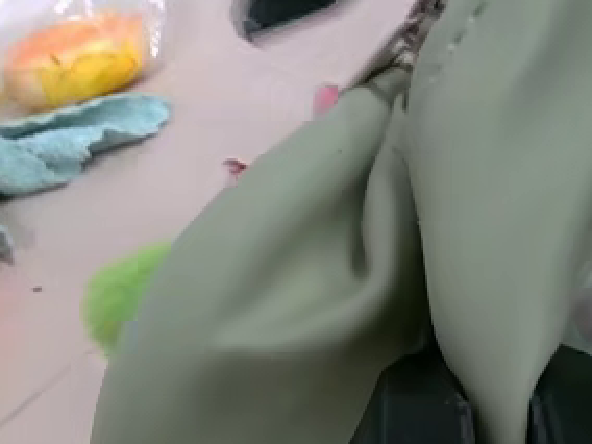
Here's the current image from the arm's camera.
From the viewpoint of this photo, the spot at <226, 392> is 3.7 in away.
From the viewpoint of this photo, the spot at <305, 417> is 3.8 in away.
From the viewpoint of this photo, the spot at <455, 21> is 3.5 in away.
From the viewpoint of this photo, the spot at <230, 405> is 3.8 in away.
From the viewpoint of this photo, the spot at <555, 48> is 3.2 in away.
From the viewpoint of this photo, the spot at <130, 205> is 17.1 in away.
